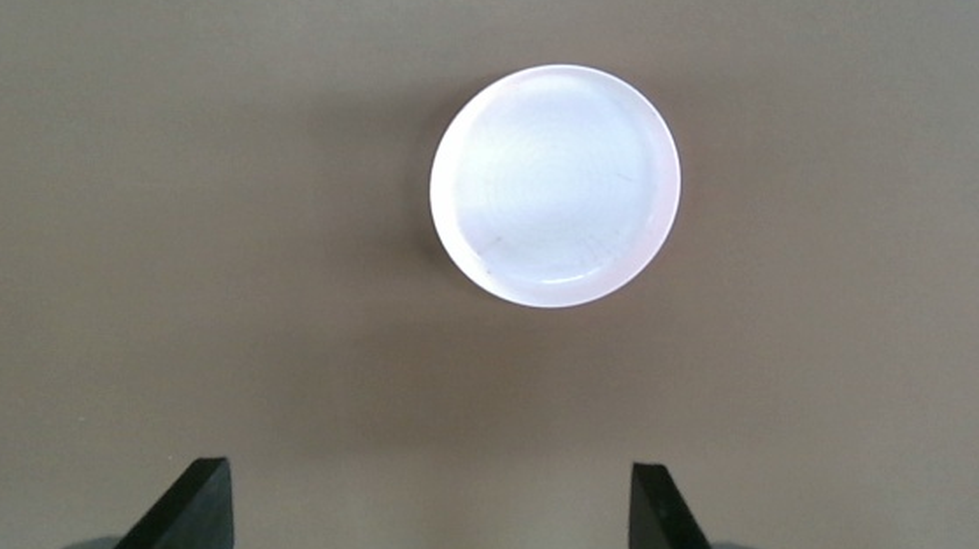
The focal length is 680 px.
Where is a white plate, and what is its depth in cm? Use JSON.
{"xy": [557, 185], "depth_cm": 51.5}
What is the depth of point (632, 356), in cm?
56.6
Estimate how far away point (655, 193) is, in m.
0.51
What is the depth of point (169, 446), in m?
0.57
